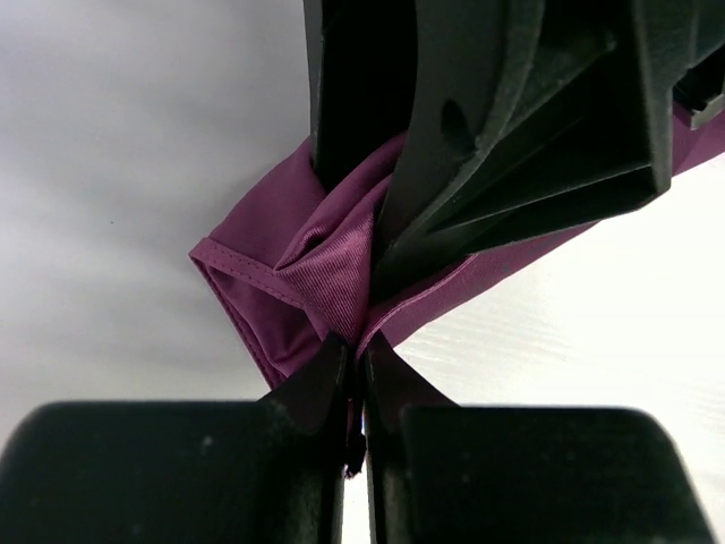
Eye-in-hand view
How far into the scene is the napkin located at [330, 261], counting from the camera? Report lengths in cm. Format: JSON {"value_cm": 11.0}
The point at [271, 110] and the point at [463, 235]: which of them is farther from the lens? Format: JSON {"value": "point at [271, 110]"}
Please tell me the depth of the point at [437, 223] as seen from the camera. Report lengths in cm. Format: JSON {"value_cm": 10.1}
